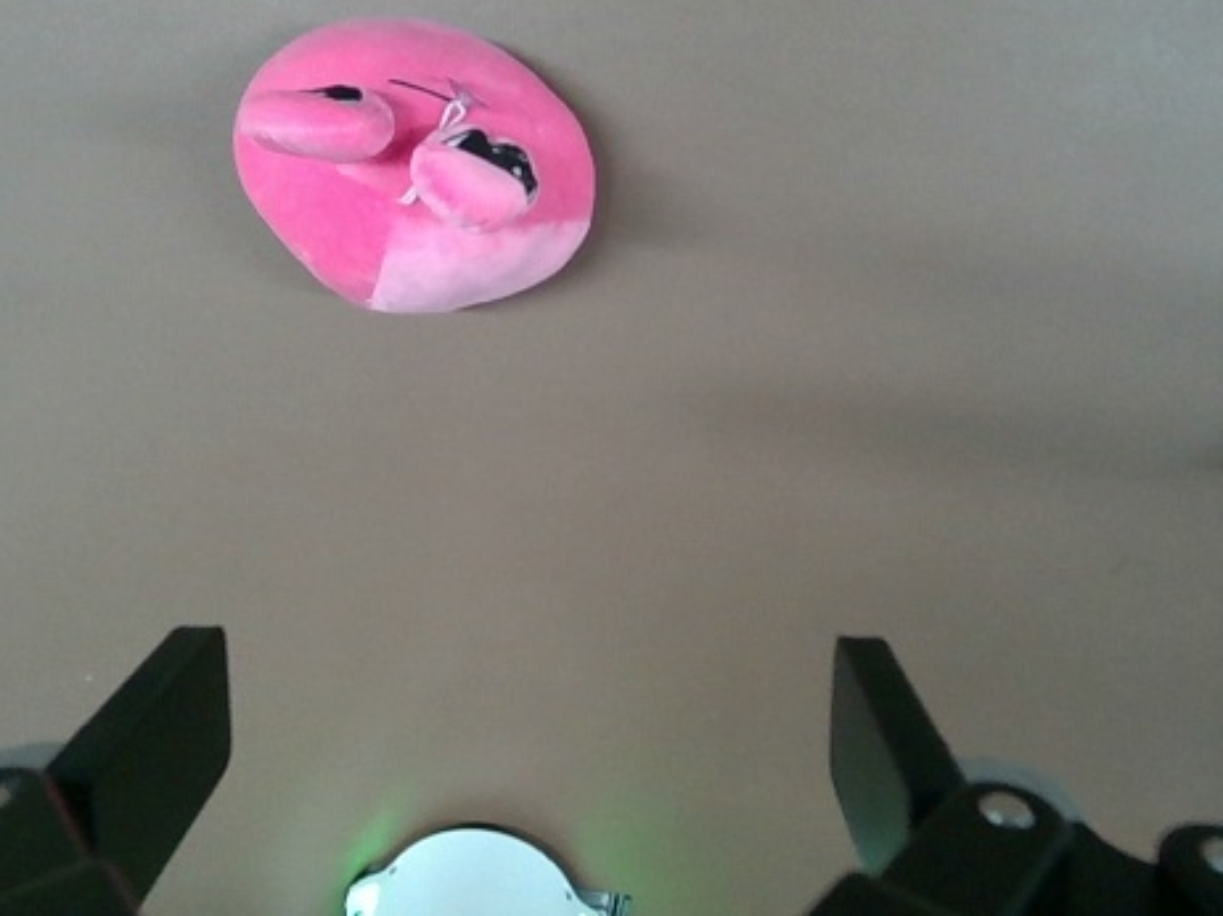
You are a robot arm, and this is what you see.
Before the grasp: does the pink toy fit within a 28cm grip aperture? Yes or no?
Yes.
How far off is the pink toy from whoever took this picture? Report lengths in centimeters.
45.8cm.
